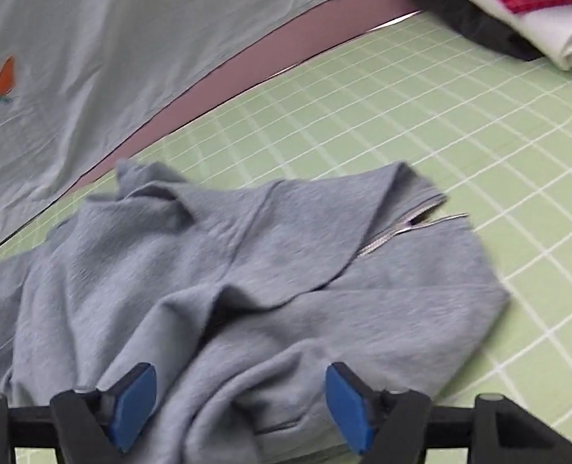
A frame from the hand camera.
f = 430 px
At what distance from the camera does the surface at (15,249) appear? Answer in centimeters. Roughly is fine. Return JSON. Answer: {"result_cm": 55}
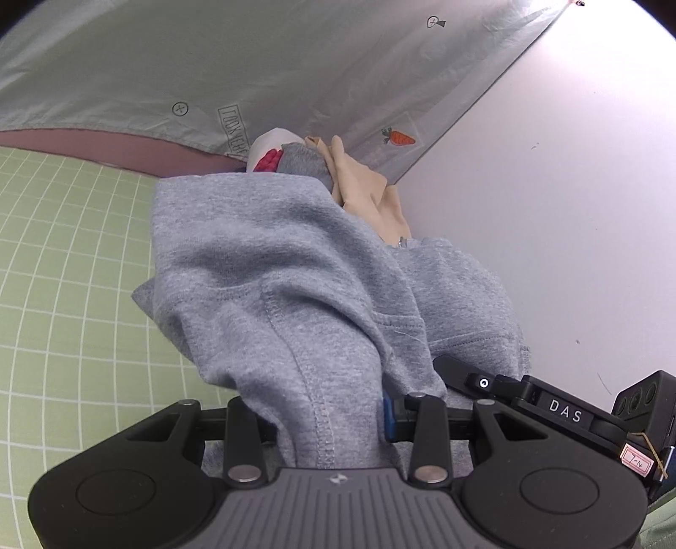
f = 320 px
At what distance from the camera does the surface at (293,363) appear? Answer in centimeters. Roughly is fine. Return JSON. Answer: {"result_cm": 10}
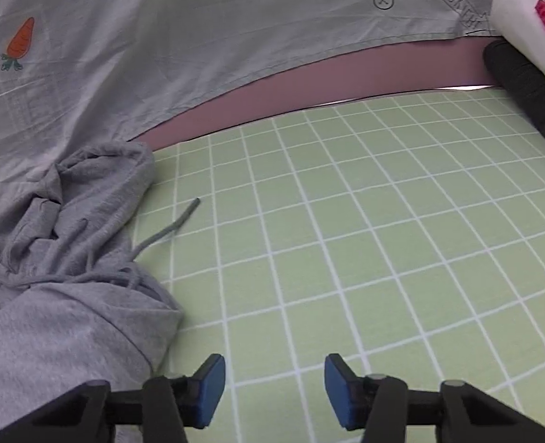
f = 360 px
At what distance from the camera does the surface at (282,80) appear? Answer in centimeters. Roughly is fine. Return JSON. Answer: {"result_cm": 41}
